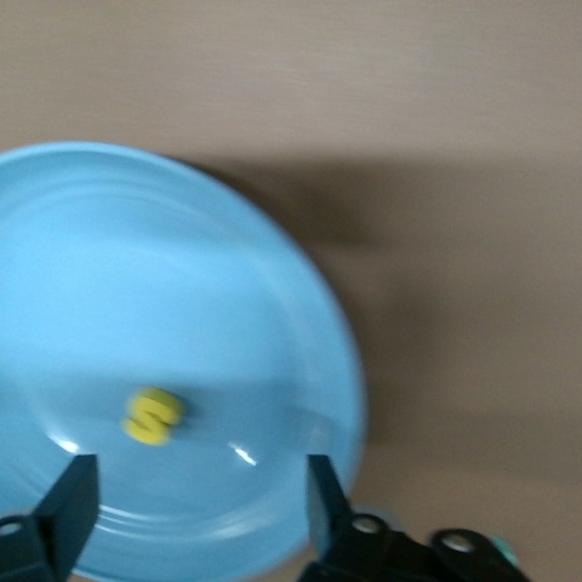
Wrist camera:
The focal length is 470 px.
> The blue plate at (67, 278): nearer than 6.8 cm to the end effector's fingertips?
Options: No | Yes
No
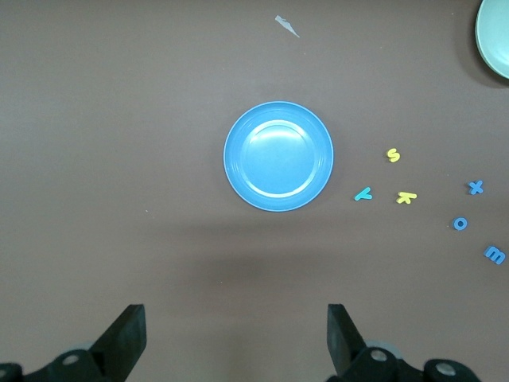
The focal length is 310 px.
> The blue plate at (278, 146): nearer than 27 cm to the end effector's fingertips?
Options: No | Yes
No
